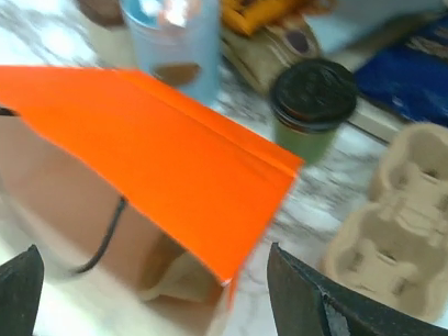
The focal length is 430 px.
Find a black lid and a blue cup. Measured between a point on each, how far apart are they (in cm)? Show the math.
Black lid: pixel (315, 92), depth ~ 43.2 cm
Blue cup: pixel (181, 55), depth ~ 47.4 cm
Difference in the image plane ~ 14.3 cm
Depth difference = 47.4 - 43.2 = 4.2 cm
Straight-line distance = sqrt(difference in the image plane**2 + depth difference**2) = sqrt(14.3**2 + 4.2**2) = 14.9 cm
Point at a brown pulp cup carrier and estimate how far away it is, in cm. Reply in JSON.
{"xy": [437, 183], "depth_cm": 45.1}
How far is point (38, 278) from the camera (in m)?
0.144
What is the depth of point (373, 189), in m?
0.433
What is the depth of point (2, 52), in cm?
68.5
